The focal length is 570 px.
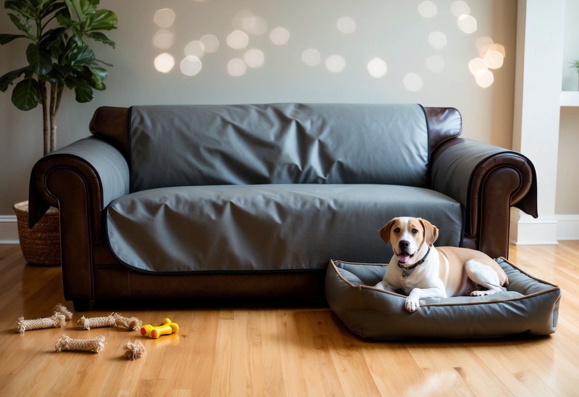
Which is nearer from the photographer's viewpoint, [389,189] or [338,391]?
[338,391]

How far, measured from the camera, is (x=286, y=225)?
2.49 m

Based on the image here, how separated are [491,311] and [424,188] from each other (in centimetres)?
104

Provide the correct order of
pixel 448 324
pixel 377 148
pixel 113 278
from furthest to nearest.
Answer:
pixel 377 148 → pixel 113 278 → pixel 448 324

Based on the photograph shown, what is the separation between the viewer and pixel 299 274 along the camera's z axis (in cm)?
252

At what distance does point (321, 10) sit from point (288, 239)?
178cm

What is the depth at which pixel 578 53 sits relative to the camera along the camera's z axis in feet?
12.5

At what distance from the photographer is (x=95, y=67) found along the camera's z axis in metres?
3.28

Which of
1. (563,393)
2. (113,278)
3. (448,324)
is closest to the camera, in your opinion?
(563,393)

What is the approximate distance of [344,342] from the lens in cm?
214

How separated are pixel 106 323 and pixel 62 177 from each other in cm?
63

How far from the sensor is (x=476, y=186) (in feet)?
8.29

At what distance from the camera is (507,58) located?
3.77 m

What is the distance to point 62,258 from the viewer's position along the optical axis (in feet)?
7.98

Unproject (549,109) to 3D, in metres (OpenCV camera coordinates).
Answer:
(1.68, -0.57, 3.67)

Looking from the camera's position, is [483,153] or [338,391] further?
[483,153]

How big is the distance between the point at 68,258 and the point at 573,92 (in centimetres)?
319

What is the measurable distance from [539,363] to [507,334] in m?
0.19

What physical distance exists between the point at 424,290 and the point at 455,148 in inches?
41.6

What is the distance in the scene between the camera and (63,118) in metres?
3.64

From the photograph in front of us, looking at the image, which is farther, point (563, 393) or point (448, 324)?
point (448, 324)

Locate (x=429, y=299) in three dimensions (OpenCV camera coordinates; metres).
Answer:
(0.52, 0.38, 2.13)

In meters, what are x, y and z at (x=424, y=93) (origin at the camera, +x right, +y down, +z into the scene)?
(0.89, -0.68, 3.73)
